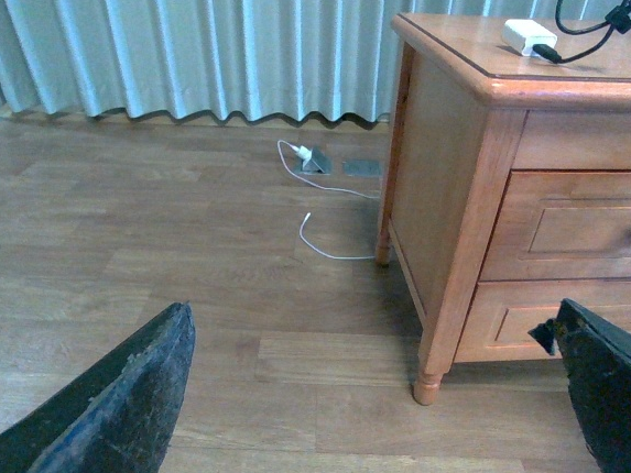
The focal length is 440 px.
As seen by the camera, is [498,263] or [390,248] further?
[390,248]

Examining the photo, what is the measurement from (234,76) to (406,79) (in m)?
1.020

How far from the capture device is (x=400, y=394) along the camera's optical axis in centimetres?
71.0

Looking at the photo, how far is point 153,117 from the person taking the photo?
5.502 feet

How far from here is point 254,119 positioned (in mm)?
1656

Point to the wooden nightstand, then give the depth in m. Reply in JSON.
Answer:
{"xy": [457, 182], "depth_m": 0.481}

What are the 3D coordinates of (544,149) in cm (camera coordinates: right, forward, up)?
(22.6, 42.6, 8.7)

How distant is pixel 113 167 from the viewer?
4.441 feet

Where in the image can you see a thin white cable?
(307, 217)

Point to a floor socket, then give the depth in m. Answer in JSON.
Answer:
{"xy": [317, 161], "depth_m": 1.423}

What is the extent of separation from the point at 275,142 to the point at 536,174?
3.931 ft

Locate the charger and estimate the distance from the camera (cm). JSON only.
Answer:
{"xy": [528, 37], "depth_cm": 44.2}

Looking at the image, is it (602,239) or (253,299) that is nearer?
(602,239)

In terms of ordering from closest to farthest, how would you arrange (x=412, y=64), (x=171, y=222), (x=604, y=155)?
(x=604, y=155) < (x=412, y=64) < (x=171, y=222)

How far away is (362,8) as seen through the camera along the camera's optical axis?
1.450 m

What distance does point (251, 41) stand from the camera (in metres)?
1.491

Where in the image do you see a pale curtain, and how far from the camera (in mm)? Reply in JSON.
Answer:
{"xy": [193, 40], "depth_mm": 1510}

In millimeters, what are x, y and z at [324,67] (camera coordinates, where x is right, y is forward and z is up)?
(32, 1572, 608)

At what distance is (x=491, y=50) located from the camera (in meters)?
0.474

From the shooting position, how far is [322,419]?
2.205 feet

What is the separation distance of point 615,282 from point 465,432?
0.999 ft

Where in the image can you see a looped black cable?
(585, 30)

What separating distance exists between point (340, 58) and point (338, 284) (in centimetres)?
93.5
